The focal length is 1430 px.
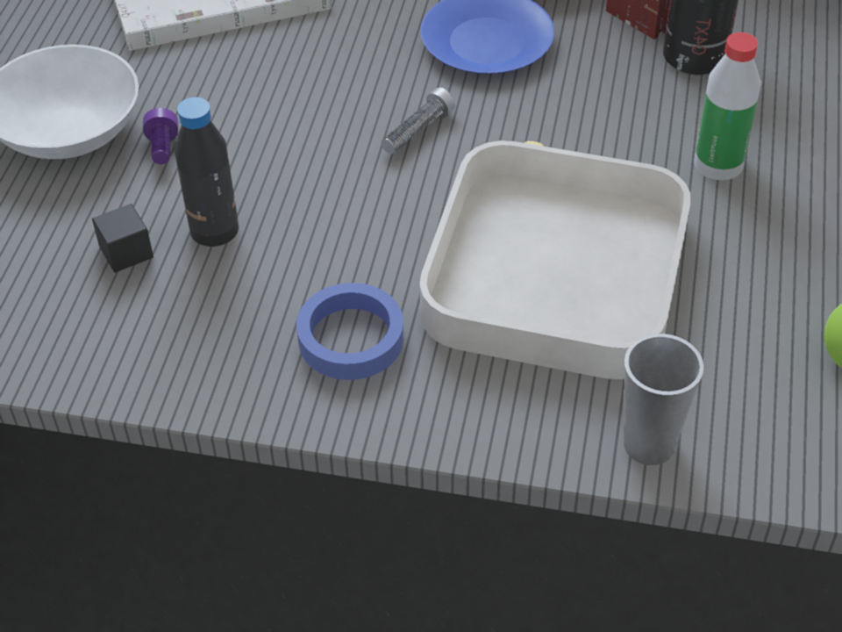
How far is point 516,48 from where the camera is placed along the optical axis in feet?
5.391

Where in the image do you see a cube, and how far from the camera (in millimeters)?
(123, 238), 1398 millimeters

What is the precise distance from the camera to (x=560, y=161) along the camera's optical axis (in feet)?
4.830

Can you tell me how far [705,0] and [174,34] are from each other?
0.605 metres

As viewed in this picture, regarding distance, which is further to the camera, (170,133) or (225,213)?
(170,133)

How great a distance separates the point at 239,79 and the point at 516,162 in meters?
0.348

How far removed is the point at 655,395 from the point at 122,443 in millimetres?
1322

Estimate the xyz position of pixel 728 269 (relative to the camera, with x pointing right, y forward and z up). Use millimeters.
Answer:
(305, 1418, 47)

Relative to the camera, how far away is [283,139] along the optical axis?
1.552 m

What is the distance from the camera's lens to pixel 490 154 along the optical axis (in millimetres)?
1481

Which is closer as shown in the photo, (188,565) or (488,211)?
(488,211)

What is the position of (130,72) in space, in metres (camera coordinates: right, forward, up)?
(-0.316, 1.554, 0.264)

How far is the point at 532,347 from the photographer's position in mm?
1323

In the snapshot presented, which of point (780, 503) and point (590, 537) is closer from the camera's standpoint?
point (780, 503)

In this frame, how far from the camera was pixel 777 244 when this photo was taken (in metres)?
1.439

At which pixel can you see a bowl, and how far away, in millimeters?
(65, 100), 1591 millimeters

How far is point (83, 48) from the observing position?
1581 millimetres

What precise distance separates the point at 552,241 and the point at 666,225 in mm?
119

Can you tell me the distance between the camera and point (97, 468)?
2273mm
